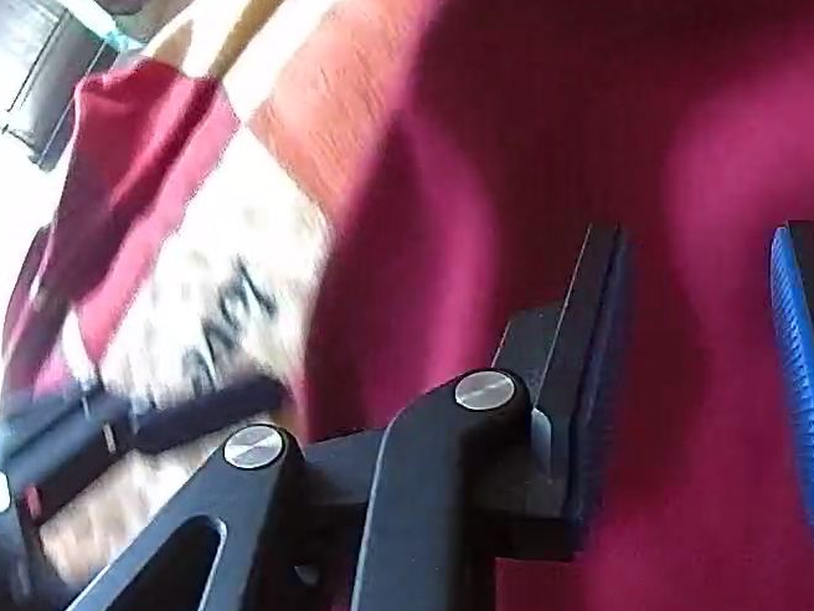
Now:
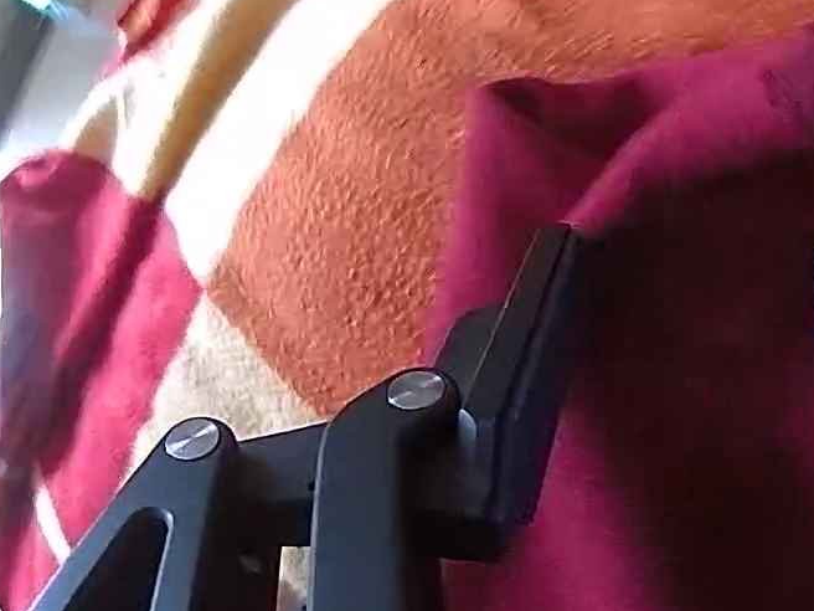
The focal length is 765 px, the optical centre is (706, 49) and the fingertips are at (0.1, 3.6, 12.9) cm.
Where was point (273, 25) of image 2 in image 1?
out of view
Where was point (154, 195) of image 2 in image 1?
[216, 75]
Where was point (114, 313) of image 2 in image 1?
[167, 166]
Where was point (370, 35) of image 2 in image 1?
out of view
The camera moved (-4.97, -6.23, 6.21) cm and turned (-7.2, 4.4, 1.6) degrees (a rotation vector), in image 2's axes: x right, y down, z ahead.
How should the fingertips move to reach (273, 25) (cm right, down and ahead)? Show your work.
Match in image 1: out of view, so can't triangulate
Depth by eye ≈ 20.6 cm
Right of the camera ≈ -13.2 cm
Down from the camera ≈ -0.7 cm
From the fingertips = (right, down, depth) - fingertips = (-13.2, -0.7, 20.6) - (0.1, 3.6, 12.9) = (-13.3, -4.3, 7.7) cm
Between the fingers? no
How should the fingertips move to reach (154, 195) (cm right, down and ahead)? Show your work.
Match in image 1: (216, 75)
Lens distortion: too large to triangulate
Depth by eye ≈ 19.6 cm
Right of the camera ≈ -17.8 cm
Down from the camera ≈ 4.7 cm
From the fingertips = (right, down, depth) - fingertips = (-17.8, 4.7, 19.6) - (0.1, 3.6, 12.9) = (-17.9, 1.1, 6.7) cm
Between the fingers? no
